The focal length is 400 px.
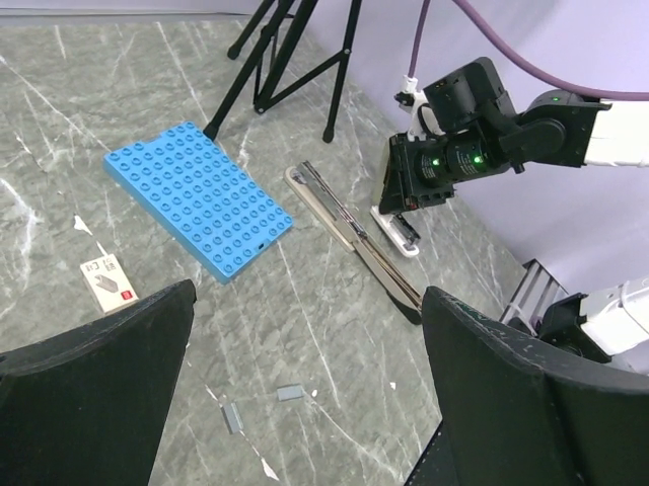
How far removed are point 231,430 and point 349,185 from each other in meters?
0.397

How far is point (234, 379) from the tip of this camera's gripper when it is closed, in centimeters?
27.7

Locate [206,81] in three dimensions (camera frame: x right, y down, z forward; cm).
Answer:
(-17.7, -24.9, 59.7)

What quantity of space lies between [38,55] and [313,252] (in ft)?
1.354

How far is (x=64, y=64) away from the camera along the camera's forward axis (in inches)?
19.20

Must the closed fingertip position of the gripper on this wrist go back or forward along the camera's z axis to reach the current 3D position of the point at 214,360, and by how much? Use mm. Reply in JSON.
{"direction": "forward", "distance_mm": 239}

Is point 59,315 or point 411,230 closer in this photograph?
point 59,315

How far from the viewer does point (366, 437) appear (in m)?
0.422

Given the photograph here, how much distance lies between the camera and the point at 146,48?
1.877 feet

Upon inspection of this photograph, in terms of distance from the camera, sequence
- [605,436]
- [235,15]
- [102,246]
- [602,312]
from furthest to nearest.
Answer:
1. [235,15]
2. [602,312]
3. [102,246]
4. [605,436]

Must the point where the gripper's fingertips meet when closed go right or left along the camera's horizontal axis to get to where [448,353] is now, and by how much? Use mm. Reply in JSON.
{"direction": "right", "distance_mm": 43}

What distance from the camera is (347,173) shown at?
0.644 m

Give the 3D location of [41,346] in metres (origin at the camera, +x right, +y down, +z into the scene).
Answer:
(-0.061, 0.022, 0.085)

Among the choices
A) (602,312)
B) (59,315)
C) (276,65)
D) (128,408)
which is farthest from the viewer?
(276,65)

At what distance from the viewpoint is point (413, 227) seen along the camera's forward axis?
653mm

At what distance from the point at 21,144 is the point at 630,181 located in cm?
84.4

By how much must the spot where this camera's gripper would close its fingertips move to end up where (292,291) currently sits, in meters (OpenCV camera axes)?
(-0.031, 0.037, 0.326)

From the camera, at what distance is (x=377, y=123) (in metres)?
0.773

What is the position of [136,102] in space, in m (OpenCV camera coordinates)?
(-0.242, -0.185, 0.510)

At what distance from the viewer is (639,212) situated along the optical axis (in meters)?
0.649

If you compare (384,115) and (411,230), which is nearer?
(411,230)

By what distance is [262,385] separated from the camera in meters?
0.398

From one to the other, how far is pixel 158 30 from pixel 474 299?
0.646 meters

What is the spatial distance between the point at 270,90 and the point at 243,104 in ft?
0.179

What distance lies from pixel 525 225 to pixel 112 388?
2.655 ft

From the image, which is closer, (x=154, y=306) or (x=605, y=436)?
(x=605, y=436)

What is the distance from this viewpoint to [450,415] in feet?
0.374
